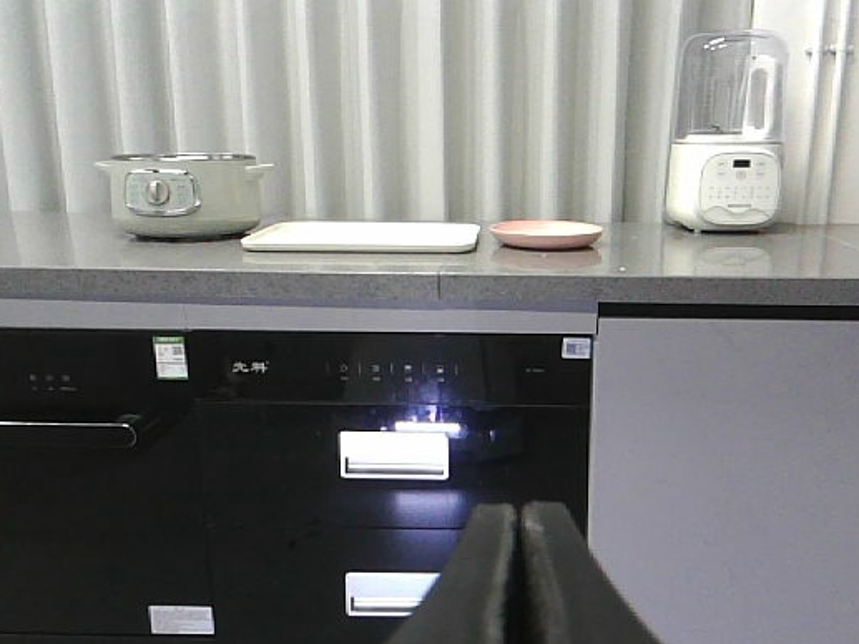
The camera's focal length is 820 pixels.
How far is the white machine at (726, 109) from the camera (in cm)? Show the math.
Physical size ≈ 35.9 cm
Edges: (722, 229), (729, 31)
Size in pixels = √((729 - 722)² + (229 - 31)²) = 198 px
Distance from the camera = focal length · physical size / size in pixels = 820 · 35.9 / 198 = 148.7 cm
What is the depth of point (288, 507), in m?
1.27
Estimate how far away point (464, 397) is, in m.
1.21
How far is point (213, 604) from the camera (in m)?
1.32
